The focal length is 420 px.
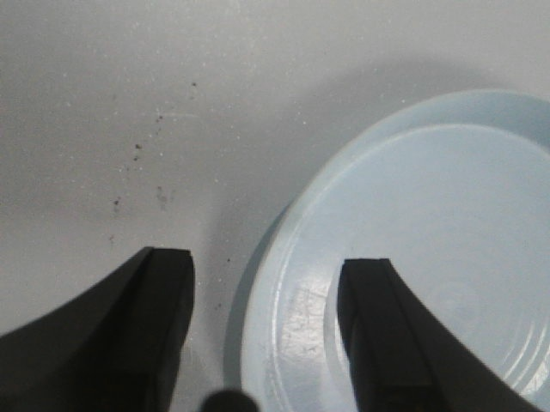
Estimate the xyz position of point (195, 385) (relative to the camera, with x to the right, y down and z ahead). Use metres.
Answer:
(-0.032, 0.079, 0.169)

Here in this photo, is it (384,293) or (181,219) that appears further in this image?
(181,219)

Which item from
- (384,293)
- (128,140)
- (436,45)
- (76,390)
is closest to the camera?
(76,390)

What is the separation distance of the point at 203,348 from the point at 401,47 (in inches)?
5.72

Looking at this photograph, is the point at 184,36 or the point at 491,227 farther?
the point at 491,227

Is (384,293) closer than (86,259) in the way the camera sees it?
Yes

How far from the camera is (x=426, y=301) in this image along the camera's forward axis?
18.9 cm

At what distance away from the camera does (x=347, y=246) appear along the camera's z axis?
17.7 centimetres

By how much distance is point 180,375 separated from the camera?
0.167 meters

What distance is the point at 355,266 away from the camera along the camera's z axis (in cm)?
10.9

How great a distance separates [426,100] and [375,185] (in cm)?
4.2

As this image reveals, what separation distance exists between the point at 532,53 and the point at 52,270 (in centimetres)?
21.5

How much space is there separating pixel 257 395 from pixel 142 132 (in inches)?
4.55

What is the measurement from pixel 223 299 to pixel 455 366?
0.108 meters

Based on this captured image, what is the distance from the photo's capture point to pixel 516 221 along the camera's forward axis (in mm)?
195

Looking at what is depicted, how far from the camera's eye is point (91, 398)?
0.073 m

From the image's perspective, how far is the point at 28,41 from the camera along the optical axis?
0.468ft

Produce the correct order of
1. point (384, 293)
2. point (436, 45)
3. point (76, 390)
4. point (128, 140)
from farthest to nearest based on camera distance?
point (436, 45) → point (128, 140) → point (384, 293) → point (76, 390)

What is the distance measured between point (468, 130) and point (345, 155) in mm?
58

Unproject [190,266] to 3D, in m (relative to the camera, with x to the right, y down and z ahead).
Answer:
(-0.022, 0.021, 0.109)

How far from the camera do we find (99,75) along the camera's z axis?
149 mm

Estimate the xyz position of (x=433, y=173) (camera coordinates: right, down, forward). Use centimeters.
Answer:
(6.8, -0.6, 18.3)

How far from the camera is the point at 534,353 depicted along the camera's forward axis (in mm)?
205
